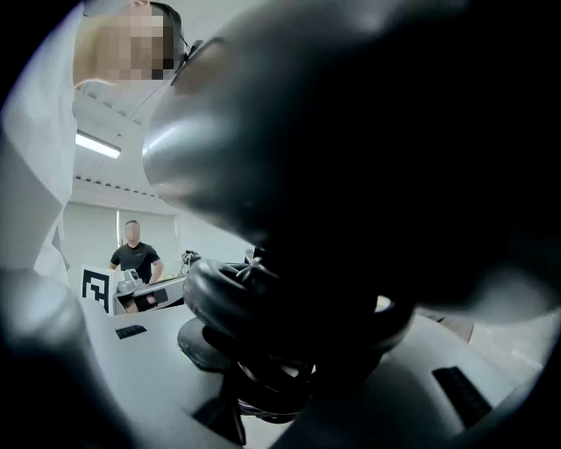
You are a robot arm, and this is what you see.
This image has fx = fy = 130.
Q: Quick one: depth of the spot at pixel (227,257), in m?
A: The depth is 4.289 meters.
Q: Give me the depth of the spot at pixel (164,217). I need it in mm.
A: It's roughly 3292 millimeters from the lens.
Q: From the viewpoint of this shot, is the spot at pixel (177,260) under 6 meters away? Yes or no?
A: Yes.
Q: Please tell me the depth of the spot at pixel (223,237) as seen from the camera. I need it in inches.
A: Its depth is about 170.3 inches.
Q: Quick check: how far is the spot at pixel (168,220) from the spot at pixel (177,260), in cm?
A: I get 126.6 centimeters.
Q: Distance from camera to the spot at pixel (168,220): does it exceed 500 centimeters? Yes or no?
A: No.
